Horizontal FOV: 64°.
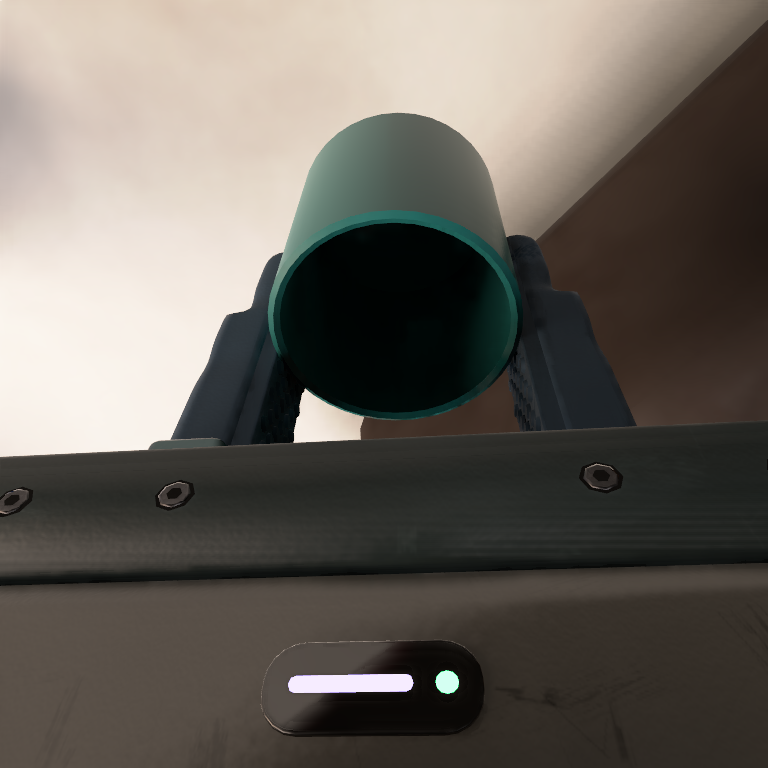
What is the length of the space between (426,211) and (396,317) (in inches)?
2.25

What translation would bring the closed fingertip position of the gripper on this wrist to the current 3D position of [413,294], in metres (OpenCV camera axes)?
(0.003, 0.004, 0.004)

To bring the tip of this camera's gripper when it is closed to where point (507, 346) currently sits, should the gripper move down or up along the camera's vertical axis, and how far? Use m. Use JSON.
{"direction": "down", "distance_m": 0.020}

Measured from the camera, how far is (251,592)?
0.062 meters

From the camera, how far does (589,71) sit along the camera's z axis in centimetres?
24.8

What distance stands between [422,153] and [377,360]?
47mm

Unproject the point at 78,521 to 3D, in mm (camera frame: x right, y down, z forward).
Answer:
(-36, 16, 73)

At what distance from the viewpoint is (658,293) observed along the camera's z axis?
0.191 metres

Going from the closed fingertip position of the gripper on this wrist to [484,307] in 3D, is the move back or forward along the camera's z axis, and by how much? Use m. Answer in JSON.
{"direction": "back", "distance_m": 0.023}

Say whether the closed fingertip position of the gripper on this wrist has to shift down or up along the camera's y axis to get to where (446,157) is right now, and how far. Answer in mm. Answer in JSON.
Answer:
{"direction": "up", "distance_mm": 18}

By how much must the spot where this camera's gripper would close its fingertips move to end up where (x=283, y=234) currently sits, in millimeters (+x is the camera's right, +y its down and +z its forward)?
(-51, -42, 125)

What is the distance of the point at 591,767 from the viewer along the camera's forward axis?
0.154 ft

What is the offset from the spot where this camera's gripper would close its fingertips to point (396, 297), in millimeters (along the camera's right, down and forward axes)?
(-1, 4, 4)

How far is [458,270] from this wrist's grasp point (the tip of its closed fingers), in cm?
1.5

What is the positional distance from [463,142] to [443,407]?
60mm

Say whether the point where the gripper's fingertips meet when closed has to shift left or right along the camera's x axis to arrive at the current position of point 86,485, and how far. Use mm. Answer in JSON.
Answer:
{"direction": "left", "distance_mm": 42}

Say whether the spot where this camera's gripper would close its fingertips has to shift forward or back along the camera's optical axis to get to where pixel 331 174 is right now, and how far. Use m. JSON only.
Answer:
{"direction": "back", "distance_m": 0.039}

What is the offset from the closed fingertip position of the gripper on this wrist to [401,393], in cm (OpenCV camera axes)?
(-0.1, 3.0, -2.6)

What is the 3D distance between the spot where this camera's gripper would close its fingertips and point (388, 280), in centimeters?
0.5

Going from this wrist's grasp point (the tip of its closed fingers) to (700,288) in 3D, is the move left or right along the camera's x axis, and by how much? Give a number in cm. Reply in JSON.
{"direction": "right", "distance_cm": 8.7}
